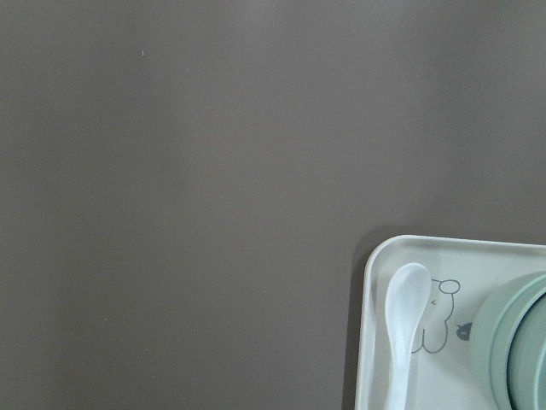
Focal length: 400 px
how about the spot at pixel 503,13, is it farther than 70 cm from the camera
No

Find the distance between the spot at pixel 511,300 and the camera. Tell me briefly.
27.3 cm.

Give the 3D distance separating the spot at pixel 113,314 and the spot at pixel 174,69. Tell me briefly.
~19.2 cm

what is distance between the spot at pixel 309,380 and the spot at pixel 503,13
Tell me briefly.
35.9 cm or so.

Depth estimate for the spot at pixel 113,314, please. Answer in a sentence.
It's roughly 29.8 cm from the lens.

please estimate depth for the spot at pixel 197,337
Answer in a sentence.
It's 30.7 cm away.

